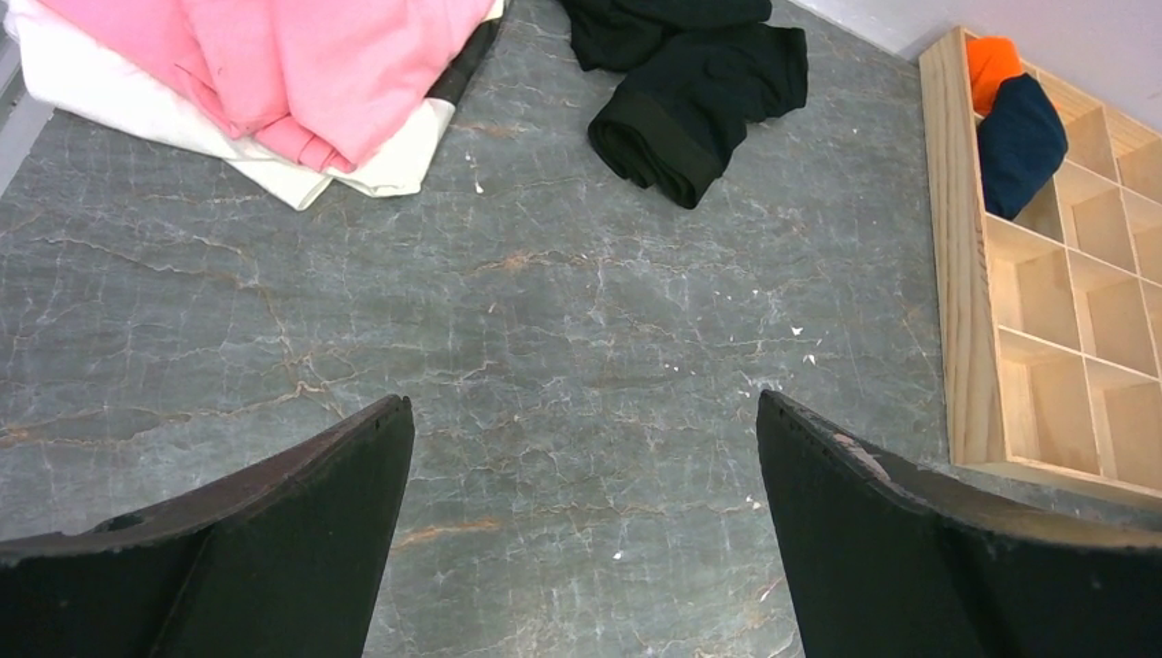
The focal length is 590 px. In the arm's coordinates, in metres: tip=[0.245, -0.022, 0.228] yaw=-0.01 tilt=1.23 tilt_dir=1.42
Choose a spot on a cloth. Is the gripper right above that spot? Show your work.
Cloth: pixel (720, 81)
Spot straight below the gripper: (453, 476)
Gap right in the image ≈ 0.189 m
Gap up in the image ≈ 0.314 m
Image right, in the arm's axes = (cos(yaw), sin(yaw)) = (cos(-0.01), sin(-0.01)) = (1.000, -0.010)
Image up, in the arm's axes = (-sin(yaw), cos(yaw)) = (0.010, 1.000)
Move = gap right * image right + gap up * image up = 0.189 * (1.000, -0.010) + 0.314 * (0.010, 1.000) = (0.192, 0.312) m
New position = tip + move = (0.245, -0.022) + (0.192, 0.312) = (0.437, 0.290) m
Length of the move = sqrt(0.192^2 + 0.312^2) = 0.366 m
Lined up (within 0.02 m)? 0.366 >= 0.02, so no
